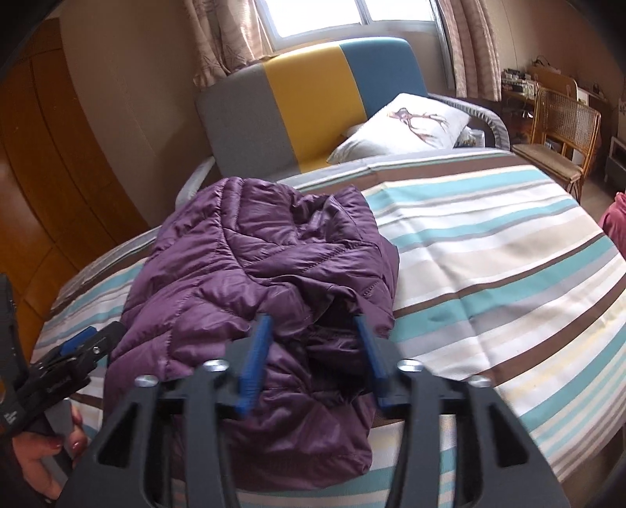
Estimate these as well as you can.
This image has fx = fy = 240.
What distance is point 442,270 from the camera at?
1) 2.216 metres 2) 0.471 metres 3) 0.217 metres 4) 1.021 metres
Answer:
3
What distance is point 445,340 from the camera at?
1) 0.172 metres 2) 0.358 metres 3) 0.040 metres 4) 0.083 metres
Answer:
1
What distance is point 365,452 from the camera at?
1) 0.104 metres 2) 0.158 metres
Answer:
1
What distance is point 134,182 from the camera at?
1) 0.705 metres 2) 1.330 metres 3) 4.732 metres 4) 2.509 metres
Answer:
2
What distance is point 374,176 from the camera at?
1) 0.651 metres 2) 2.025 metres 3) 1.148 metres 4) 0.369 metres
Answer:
4
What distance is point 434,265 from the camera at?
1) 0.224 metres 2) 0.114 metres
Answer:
1
